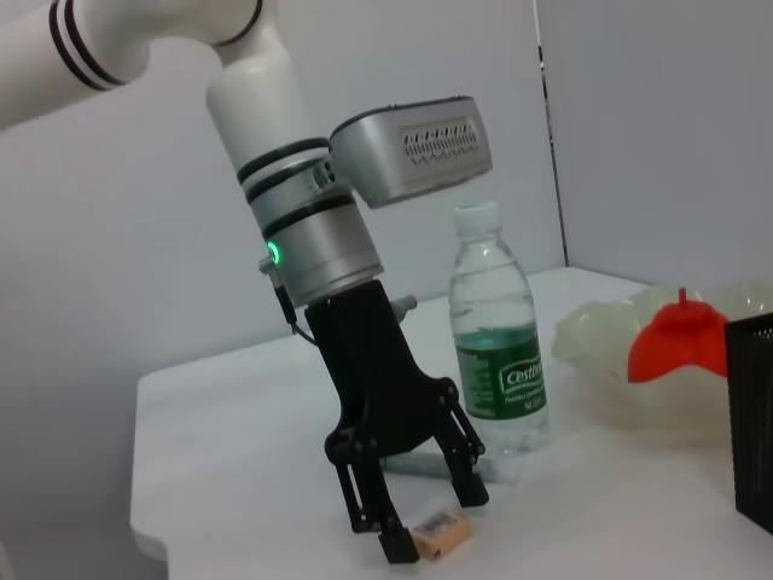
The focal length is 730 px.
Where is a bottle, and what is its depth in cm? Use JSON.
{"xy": [492, 305], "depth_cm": 49.7}
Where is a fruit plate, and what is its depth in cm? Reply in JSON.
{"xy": [685, 401], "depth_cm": 48.7}
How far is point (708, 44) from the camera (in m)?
0.697
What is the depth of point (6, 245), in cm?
83.4
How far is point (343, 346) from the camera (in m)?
0.397
